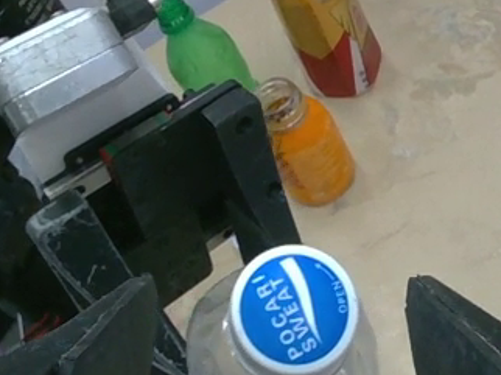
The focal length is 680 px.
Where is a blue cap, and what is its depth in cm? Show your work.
Position in the image: (296, 297)
Edge pixels: (234, 289), (351, 343)
Span in pixels = √((351 - 234)² + (343 - 289)²) = 129 px
Actual span ≈ 2.9 cm
Depth = focal length · actual span / span in pixels = 680 · 2.9 / 129 = 15.3 cm
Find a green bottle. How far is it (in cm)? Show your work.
Position in the image: (204, 56)
Edge pixels: (168, 63), (228, 33)
Span in pixels = √((228 - 168)² + (63 - 33)²) = 67 px
Actual span ≈ 5.7 cm
Depth = focal length · actual span / span in pixels = 680 · 5.7 / 67 = 57.9 cm
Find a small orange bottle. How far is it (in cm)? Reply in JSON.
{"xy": [310, 147], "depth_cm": 52.1}
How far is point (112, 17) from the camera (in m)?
0.220
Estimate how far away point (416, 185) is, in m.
0.555
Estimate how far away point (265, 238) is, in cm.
27.9
